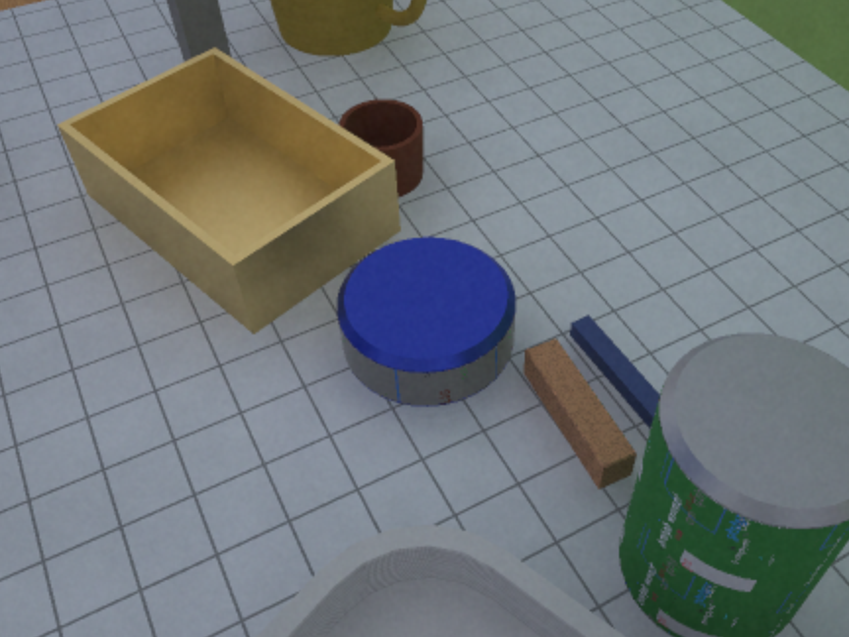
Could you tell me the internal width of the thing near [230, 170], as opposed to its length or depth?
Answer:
Approx. 0.093 m
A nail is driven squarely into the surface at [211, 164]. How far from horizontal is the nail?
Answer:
Approx. 90°
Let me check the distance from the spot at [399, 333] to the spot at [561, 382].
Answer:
Approx. 0.077 m
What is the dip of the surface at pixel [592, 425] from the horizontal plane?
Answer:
Approx. 1°
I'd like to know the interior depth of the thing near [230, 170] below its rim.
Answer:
Approx. 0.045 m
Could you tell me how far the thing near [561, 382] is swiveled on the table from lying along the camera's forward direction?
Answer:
Approx. 21°
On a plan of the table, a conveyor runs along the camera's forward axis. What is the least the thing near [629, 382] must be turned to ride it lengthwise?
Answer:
Approx. 26°
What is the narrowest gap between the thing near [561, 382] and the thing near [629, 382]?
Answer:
Approx. 0.017 m
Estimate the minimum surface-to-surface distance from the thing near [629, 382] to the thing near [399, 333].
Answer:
Approx. 0.028 m
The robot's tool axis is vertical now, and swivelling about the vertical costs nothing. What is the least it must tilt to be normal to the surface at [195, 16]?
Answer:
Approx. 90°
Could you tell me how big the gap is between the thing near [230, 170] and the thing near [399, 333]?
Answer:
Approx. 0.025 m
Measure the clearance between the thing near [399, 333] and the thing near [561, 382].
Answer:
Approx. 0.009 m
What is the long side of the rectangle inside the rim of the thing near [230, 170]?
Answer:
Approx. 0.145 m
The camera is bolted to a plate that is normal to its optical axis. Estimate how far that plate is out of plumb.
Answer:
Approx. 49°
